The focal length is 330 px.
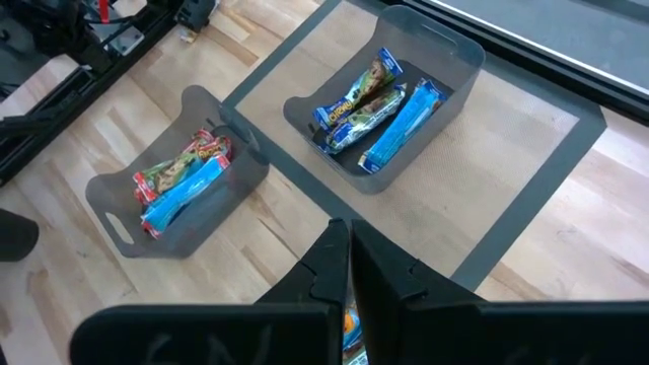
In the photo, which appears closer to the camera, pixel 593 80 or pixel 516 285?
pixel 516 285

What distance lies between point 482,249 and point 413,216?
0.078 meters

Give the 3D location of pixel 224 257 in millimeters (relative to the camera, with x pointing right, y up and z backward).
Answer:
(-123, -96, -412)

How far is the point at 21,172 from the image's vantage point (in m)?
0.554

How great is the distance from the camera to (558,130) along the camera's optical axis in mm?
372

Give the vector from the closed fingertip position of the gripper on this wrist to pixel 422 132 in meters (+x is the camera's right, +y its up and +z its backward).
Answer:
(0.097, 0.070, -0.250)

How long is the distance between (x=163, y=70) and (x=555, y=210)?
1.974 ft

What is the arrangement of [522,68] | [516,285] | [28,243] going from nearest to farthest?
[516,285]
[522,68]
[28,243]

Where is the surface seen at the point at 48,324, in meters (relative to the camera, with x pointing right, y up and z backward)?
(-0.365, -0.193, -0.435)

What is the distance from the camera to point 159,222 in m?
0.409

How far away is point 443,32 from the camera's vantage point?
1.212 ft

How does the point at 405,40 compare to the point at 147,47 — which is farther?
the point at 147,47

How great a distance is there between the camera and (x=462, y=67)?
0.375m

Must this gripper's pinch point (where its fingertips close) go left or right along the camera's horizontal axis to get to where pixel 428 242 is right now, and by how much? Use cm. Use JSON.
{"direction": "right", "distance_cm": 10.5}

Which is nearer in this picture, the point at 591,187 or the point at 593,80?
the point at 591,187

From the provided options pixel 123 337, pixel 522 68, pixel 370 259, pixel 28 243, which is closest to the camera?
pixel 123 337

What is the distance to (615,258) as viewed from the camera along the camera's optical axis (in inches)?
12.43

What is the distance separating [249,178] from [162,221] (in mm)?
120

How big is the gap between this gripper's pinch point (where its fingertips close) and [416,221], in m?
0.282

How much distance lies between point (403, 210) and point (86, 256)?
0.438 m

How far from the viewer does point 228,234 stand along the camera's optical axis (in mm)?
422

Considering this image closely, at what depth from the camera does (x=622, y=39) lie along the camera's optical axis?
1.279m

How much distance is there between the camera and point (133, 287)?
42.6cm

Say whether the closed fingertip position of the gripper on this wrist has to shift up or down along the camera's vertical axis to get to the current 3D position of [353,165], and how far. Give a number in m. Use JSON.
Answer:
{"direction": "up", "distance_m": 0.036}

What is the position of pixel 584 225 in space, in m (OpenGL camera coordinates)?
(0.265, -0.046, -0.332)

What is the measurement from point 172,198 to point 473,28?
0.442m

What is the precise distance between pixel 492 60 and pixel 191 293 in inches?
18.91
